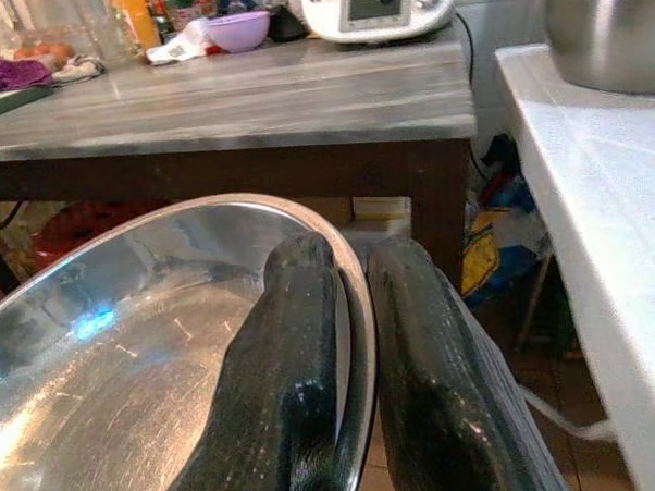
The real-world distance between the spot at pixel (324, 366) and the spot at pixel (383, 406) is approximately 19 millimetres.
The range from the camera to the spot at pixel (383, 406) is 75 millimetres.
The distance from the camera to the spot at pixel (508, 12) is 937 millimetres.
Measured from the camera, the spot at pixel (641, 429) is 164 millimetres away.
In camera coordinates, the spot at pixel (147, 478) has a depth of 129 millimetres.
